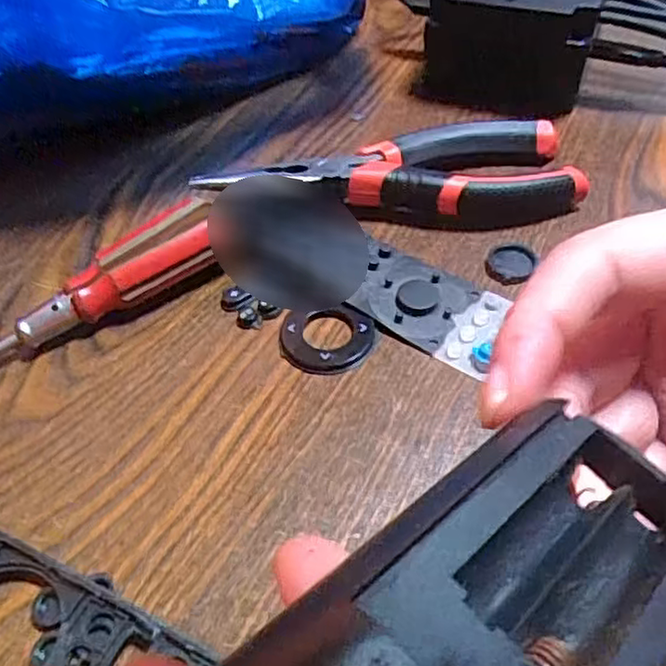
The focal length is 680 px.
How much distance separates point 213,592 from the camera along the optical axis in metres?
0.19

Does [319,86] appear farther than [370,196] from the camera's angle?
Yes

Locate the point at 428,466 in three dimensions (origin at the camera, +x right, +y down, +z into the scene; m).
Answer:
(0.030, 0.041, 0.211)

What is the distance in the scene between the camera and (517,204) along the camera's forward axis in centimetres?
27.3

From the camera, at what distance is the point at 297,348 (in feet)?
0.78

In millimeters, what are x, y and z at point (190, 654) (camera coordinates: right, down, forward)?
(-36, 81, 172)

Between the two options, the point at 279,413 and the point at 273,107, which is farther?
the point at 273,107

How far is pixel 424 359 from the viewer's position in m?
0.24

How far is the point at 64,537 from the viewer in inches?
7.91

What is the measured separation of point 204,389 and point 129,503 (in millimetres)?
46

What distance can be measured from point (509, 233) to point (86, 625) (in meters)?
0.20

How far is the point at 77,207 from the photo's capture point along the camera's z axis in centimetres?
29.7

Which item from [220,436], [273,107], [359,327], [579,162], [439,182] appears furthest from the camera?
[273,107]

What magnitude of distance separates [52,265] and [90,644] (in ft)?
0.52

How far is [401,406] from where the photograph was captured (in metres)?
0.23

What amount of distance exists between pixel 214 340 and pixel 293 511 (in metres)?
0.07

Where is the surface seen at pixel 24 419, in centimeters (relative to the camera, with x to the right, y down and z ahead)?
(-10.4, 2.9, 23.0)

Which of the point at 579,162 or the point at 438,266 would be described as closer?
the point at 438,266

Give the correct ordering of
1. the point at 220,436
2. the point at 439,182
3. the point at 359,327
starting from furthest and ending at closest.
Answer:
the point at 439,182, the point at 359,327, the point at 220,436

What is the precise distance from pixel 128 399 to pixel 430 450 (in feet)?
0.34

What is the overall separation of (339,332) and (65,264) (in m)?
0.12

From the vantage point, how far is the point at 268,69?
0.35 m

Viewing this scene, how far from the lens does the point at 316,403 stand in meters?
0.23
